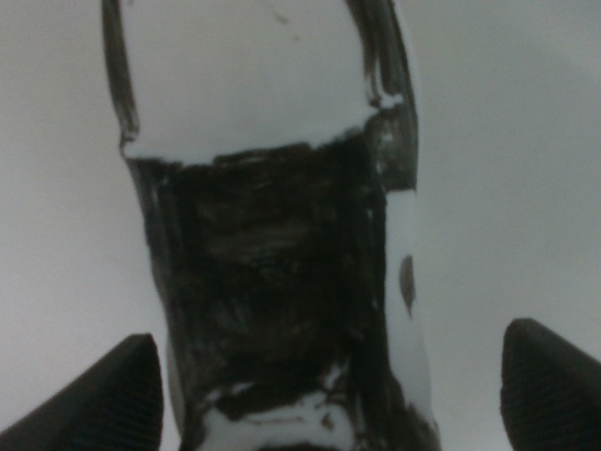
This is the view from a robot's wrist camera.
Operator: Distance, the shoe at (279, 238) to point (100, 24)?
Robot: I'd say 7.0 cm.
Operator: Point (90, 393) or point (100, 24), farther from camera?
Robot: Point (100, 24) lies farther out.
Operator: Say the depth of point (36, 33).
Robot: Roughly 12.0 cm from the viewpoint.
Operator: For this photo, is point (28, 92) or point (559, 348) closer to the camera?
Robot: The nearer one is point (559, 348).
